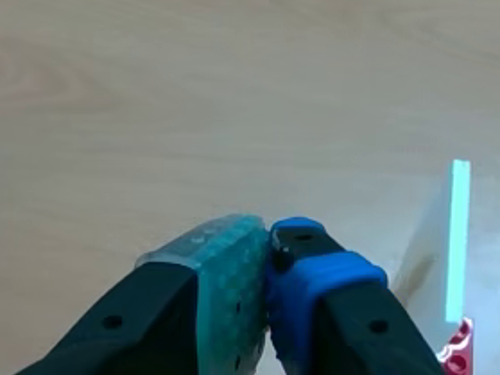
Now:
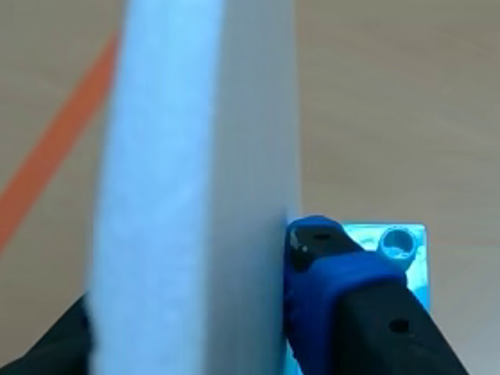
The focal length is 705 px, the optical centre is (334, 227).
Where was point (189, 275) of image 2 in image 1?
moved
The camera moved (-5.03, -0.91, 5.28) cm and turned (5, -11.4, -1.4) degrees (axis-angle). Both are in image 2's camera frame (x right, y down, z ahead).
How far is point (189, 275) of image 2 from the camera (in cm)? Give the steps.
Match in image 1: it moved, so can't triangulate
Depth by eye ≈ 6.1 cm
